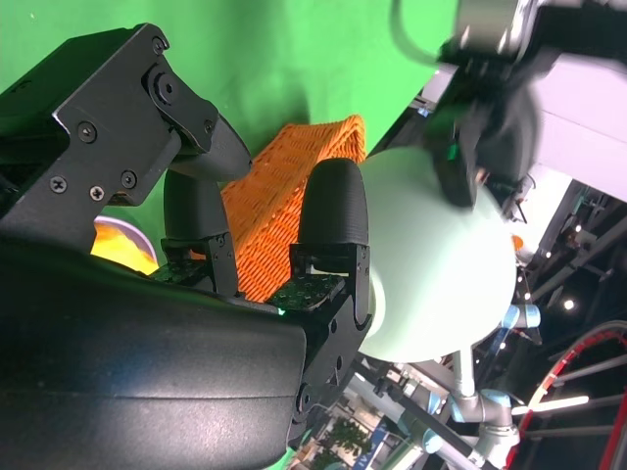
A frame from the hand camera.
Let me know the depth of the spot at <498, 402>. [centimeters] 159.6 centimeters
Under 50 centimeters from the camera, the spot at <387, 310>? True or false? true
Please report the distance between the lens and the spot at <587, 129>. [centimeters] 233.2 centimeters
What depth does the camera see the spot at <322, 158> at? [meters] 0.414 meters
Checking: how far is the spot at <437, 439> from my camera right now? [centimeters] 135.5 centimeters
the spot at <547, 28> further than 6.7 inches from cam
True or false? true
